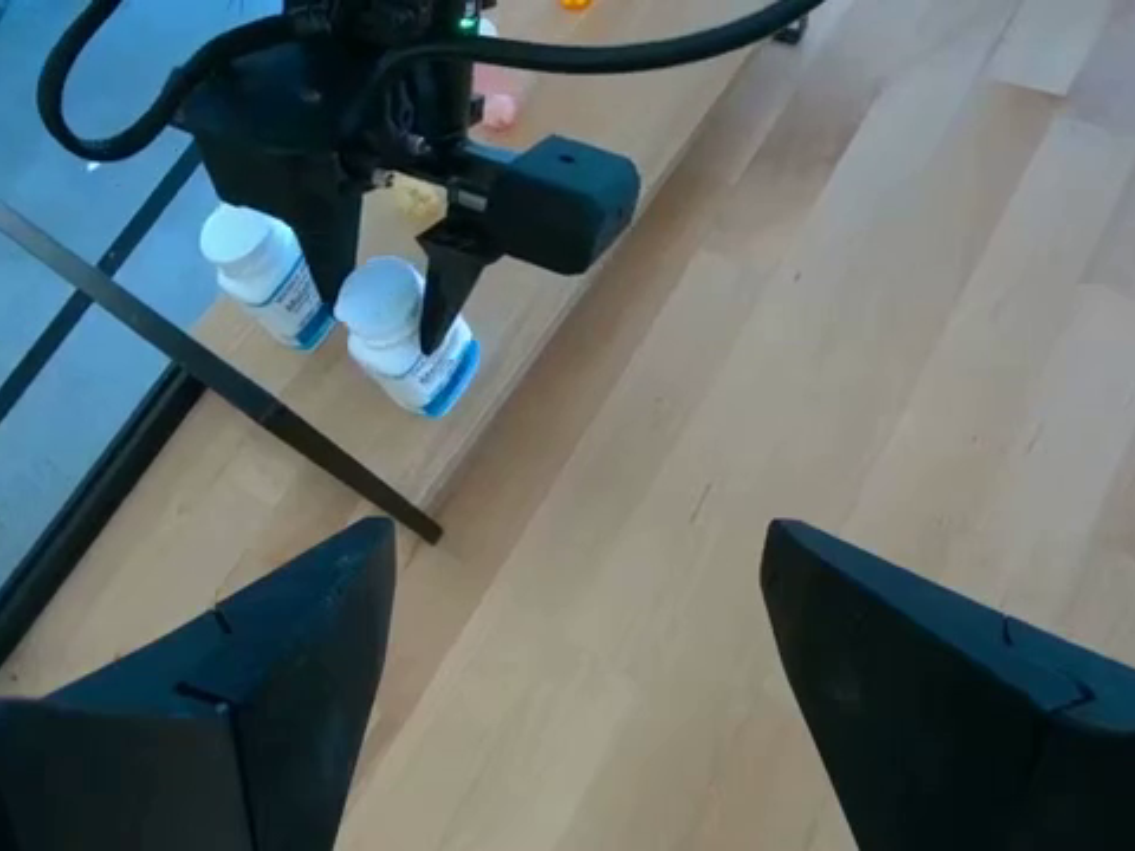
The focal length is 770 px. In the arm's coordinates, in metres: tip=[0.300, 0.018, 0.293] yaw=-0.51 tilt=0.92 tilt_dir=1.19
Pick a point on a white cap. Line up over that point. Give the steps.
White cap: pixel (381, 287)
Where the gripper would land: (635, 803)
Offset right in the picture ~ -0.092 m
Offset up in the picture ~ 0.197 m
Picture right, in the arm's axes = (cos(yaw), sin(yaw)) = (cos(-0.51), sin(-0.51)) = (0.873, -0.488)
Picture up, in the arm's axes = (-sin(yaw), cos(yaw)) = (0.488, 0.873)
Move = offset right * picture right + offset up * picture up = -0.092 * (0.873, -0.488) + 0.197 * (0.488, 0.873) = (0.016, 0.217) m
Goal = tip + move = (0.300, 0.018) + (0.016, 0.217) = (0.316, 0.235) m
Distance to move = sqrt(0.016**2 + 0.217**2) = 0.218 m
Already lined up (within 0.02 m)? 0.218 >= 0.02, so no
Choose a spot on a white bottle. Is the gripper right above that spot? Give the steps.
White bottle: pixel (422, 379)
Where the gripper would land: (635, 803)
Offset right in the picture ~ -0.086 m
Offset up in the picture ~ 0.180 m
Picture right, in the arm's axes = (cos(yaw), sin(yaw)) = (cos(-0.51), sin(-0.51)) = (0.873, -0.488)
Picture up, in the arm's axes = (-sin(yaw), cos(yaw)) = (0.488, 0.873)
Move = offset right * picture right + offset up * picture up = -0.086 * (0.873, -0.488) + 0.180 * (0.488, 0.873) = (0.013, 0.199) m
Goal = tip + move = (0.300, 0.018) + (0.013, 0.199) = (0.313, 0.217) m
Distance to move = sqrt(0.013**2 + 0.199**2) = 0.199 m
Lined up (within 0.02 m)? 0.199 >= 0.02, so no
